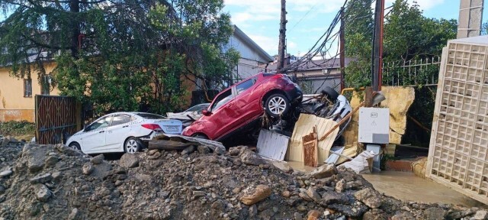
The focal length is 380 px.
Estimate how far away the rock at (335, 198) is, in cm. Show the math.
Edge pixels: (321, 199), (348, 197)
True span ≈ 35.1 cm
Span in pixels = √((348 − 321)² + (199 − 197)²) = 27 px
Depth = focal length × true span / span in pixels = 380 × 35.1 / 27 = 494.0 cm
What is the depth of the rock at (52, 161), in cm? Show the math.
Edge pixels: (45, 162), (59, 158)
True span ≈ 21.5 cm
Span in pixels = √((59 − 45)² + (162 − 158)²) = 15 px
Depth = focal length × true span / span in pixels = 380 × 21.5 / 15 = 544.7 cm
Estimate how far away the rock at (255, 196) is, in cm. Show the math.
Edge pixels: (239, 200), (271, 188)
True span ≈ 42.4 cm
Span in pixels = √((271 − 239)² + (200 − 188)²) = 34 px
Depth = focal length × true span / span in pixels = 380 × 42.4 / 34 = 473.9 cm
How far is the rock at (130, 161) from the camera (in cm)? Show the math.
Edge pixels: (119, 161), (139, 160)
True span ≈ 29.9 cm
Span in pixels = √((139 − 119)² + (161 − 160)²) = 20 px
Depth = focal length × true span / span in pixels = 380 × 29.9 / 20 = 568.1 cm
